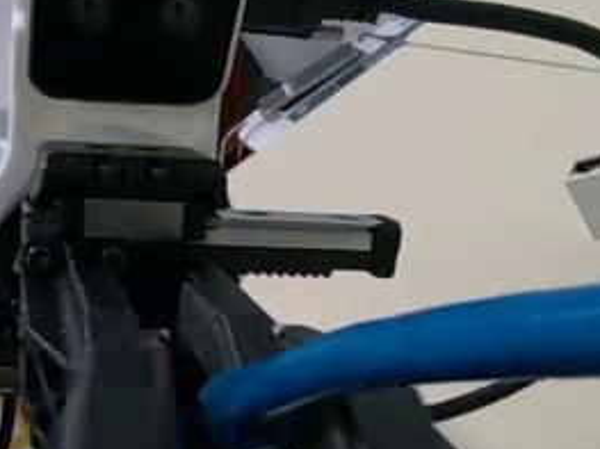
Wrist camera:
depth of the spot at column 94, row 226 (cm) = 16
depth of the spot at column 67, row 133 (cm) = 18
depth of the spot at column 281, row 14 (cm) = 18
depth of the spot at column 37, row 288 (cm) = 15
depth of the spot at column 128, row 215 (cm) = 16
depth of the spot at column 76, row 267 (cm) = 14
